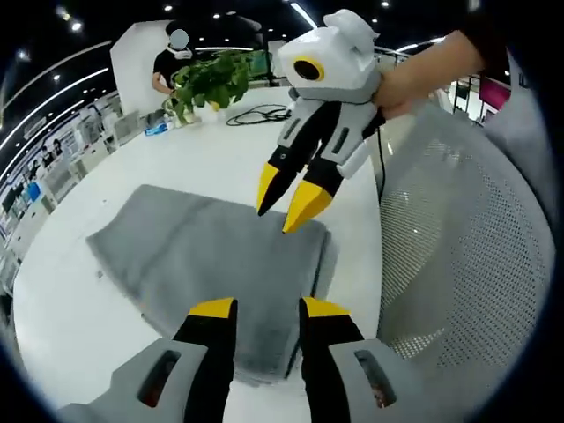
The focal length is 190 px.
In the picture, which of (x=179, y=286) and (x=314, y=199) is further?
(x=179, y=286)

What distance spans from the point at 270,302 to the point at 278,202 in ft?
0.49

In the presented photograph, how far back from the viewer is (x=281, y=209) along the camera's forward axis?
0.26m

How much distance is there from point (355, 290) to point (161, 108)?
0.98m

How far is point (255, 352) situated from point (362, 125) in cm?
20.6

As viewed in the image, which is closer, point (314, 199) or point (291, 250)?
point (314, 199)

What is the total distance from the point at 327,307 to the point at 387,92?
0.19 meters

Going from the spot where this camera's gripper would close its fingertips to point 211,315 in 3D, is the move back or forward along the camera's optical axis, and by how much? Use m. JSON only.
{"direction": "back", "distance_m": 0.044}

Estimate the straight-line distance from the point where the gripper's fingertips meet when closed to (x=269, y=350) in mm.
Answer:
63

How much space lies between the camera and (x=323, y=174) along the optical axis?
14.3 cm

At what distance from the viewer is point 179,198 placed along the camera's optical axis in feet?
0.97

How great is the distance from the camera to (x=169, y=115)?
2.116 ft

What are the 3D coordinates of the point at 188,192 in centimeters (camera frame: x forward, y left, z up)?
(30.5, 15.5, 3.8)

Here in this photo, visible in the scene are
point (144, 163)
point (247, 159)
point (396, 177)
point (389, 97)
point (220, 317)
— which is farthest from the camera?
point (144, 163)

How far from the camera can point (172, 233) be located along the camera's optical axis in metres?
0.24

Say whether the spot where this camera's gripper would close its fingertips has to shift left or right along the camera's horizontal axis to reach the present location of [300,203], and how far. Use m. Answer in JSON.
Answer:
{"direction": "right", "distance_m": 0.022}

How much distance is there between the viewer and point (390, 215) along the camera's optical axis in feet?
0.74

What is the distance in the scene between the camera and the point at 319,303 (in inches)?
3.80

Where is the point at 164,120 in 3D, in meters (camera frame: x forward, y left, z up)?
(0.687, 0.526, 0.442)

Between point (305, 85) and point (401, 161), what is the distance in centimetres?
20.7

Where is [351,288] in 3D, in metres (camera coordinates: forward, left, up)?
(0.167, -0.076, -0.076)

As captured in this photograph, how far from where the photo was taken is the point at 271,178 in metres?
0.17

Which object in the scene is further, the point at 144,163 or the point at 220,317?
the point at 144,163

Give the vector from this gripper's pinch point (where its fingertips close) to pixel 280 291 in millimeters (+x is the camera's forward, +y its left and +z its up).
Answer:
(42, -7, -23)

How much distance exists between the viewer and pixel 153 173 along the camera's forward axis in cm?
39.5

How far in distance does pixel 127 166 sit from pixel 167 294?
556 millimetres

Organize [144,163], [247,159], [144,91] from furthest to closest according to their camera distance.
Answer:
[144,91] > [144,163] > [247,159]
